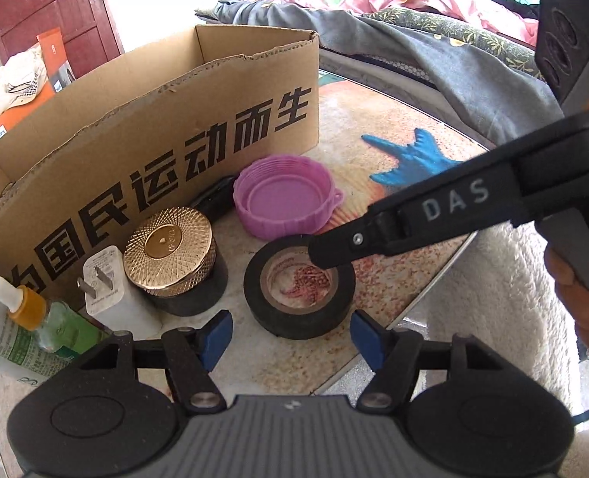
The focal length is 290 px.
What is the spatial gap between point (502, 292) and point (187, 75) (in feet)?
0.89

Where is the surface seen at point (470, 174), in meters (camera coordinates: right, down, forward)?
(0.046, -0.017, 0.065)

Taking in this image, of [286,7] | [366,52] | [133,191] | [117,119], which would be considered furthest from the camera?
[286,7]

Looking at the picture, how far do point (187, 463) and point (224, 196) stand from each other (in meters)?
0.19

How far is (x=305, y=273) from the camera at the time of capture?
0.621 ft

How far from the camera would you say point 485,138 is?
28.6cm

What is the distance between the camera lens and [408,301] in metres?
0.17

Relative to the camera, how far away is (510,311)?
0.593 ft

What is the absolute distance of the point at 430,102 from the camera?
0.36 metres

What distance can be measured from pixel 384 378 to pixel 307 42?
0.22 m

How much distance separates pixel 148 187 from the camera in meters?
0.17

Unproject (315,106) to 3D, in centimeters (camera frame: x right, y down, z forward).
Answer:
(1.9, -11.6, 23.5)

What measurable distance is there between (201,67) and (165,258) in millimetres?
114

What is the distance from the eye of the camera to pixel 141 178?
0.16 meters

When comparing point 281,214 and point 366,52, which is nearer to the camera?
point 281,214

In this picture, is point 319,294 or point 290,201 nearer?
point 319,294

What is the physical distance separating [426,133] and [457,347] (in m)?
0.27

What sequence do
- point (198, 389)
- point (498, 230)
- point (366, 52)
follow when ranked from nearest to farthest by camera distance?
point (198, 389) → point (498, 230) → point (366, 52)

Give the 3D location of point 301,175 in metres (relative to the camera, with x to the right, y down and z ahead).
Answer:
(0.005, -0.051, 0.228)

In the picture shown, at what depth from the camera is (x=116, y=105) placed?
285 millimetres

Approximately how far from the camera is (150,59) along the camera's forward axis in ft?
0.92

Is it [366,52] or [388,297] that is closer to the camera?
[388,297]

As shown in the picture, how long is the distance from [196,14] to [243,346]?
1485mm
